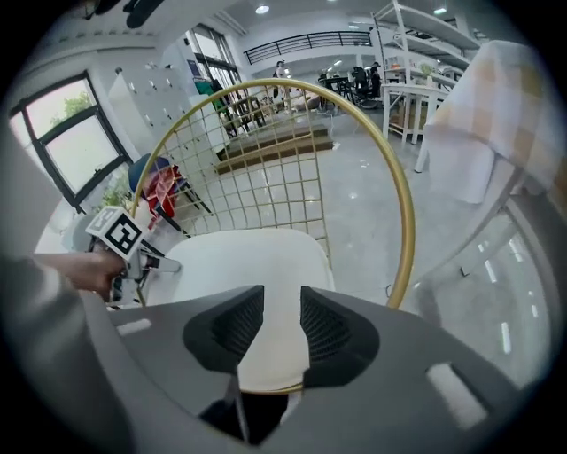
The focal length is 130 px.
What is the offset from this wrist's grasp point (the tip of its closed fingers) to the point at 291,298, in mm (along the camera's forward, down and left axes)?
(73, 56, -18)

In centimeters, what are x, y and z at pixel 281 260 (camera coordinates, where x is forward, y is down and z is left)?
(22.7, 6.4, 0.4)

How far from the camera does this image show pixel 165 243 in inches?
44.81

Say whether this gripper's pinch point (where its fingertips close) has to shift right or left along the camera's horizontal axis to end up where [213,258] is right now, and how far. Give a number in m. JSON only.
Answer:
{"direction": "left", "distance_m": 0.145}

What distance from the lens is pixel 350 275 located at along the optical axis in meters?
0.581

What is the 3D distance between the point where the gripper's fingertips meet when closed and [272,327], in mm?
107

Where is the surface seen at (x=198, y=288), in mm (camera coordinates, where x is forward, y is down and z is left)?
(228, 131, 169)

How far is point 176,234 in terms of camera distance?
1.175 meters

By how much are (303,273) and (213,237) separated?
24.2cm

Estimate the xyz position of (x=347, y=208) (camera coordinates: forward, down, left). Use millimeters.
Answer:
(848, -94, -430)

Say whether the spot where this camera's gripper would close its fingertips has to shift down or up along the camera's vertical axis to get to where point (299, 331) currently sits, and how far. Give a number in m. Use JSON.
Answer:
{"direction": "down", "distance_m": 0.087}

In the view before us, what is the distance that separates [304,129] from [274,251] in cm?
211.8

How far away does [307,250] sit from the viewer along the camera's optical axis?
221mm

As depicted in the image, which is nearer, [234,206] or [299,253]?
[299,253]

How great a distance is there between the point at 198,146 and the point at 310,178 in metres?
1.654

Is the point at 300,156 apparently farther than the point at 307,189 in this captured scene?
Yes

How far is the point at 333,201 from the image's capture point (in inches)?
36.33

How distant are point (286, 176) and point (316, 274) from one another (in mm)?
1250

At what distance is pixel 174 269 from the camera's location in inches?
9.54

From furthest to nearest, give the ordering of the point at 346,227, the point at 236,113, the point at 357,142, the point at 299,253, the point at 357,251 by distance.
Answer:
1. the point at 236,113
2. the point at 357,142
3. the point at 346,227
4. the point at 357,251
5. the point at 299,253

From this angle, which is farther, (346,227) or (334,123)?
(334,123)

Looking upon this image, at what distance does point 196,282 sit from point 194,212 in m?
1.435

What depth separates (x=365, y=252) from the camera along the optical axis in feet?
2.061

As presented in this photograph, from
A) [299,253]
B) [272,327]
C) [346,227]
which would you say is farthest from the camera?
[346,227]

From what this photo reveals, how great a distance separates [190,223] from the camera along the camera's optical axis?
1.244 metres

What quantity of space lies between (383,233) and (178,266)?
0.904 meters

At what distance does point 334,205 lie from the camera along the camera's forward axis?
2.956 ft
